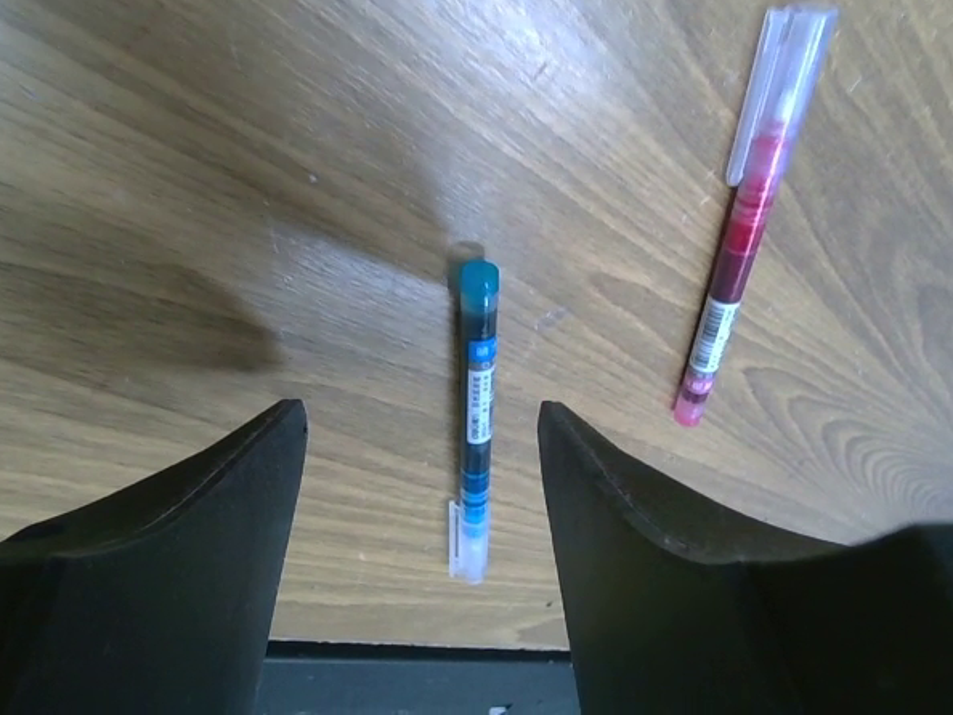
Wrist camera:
If the two vertical halves of the frame changed places, would the red pen located at <798, 29> be found to the right of the centre line? Return JSON.
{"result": "no"}

After rotating the image 180 degrees, would the red pen located at <798, 29> be shown higher than the blue pen located at <480, 274>? Return JSON.
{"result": "no"}

When the red pen located at <798, 29> is spotted before the blue pen located at <480, 274> during a straight side-to-side glance across the photo, toward which side, left or right, is the glance moving? Return JSON.
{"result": "left"}

